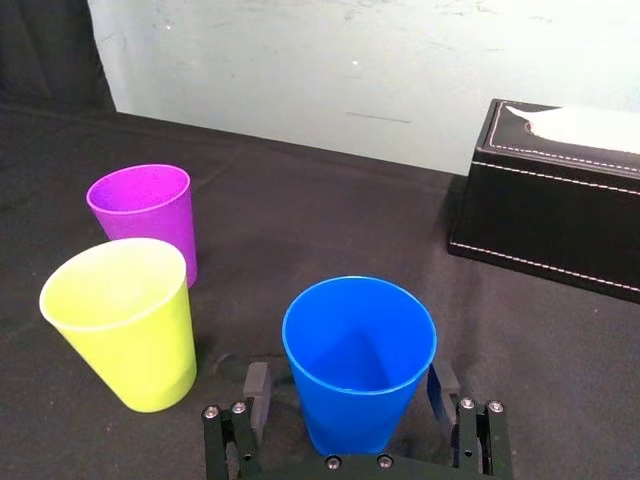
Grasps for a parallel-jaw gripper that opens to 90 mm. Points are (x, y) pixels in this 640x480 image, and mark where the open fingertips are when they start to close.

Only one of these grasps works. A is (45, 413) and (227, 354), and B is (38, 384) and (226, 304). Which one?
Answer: B

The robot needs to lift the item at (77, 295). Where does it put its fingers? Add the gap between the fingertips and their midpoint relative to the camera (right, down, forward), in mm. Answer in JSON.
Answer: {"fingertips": [[39, 360], [212, 287]], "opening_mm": 86, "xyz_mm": [-98, 38, 202]}

